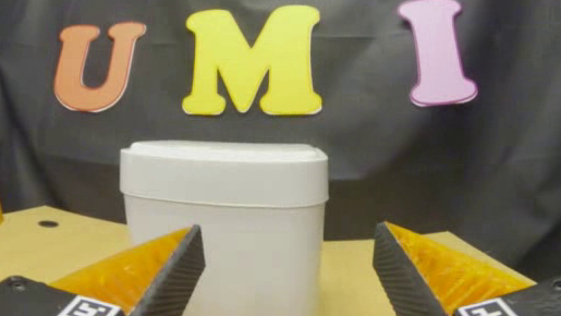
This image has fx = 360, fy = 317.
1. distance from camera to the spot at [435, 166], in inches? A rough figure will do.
31
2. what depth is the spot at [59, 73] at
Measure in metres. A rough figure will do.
0.92
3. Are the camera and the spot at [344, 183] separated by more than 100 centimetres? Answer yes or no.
no
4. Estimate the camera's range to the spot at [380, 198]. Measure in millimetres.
817
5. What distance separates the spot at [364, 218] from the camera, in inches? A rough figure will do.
33
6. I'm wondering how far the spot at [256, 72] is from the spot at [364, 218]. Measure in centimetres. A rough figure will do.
49
